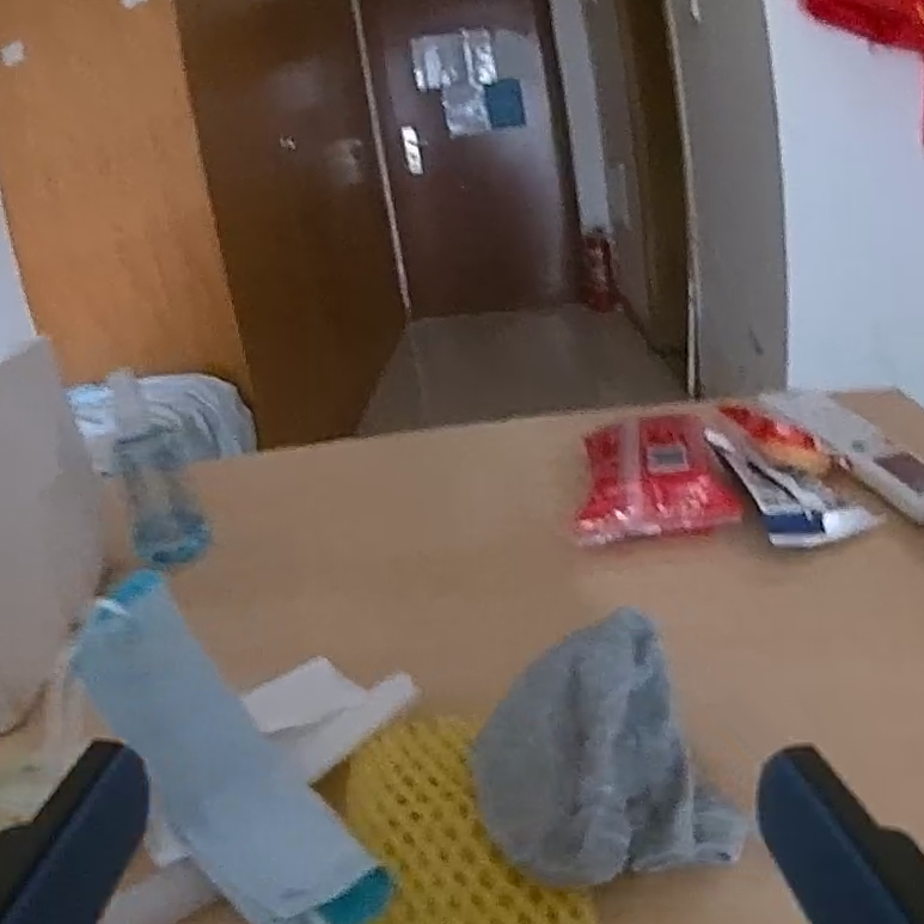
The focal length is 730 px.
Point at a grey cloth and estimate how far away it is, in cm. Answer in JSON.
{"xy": [585, 783], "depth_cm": 19.8}
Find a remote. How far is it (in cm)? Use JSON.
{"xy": [883, 465], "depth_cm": 37.4}
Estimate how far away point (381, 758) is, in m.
0.246
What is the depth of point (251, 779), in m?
0.240
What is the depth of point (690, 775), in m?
0.201
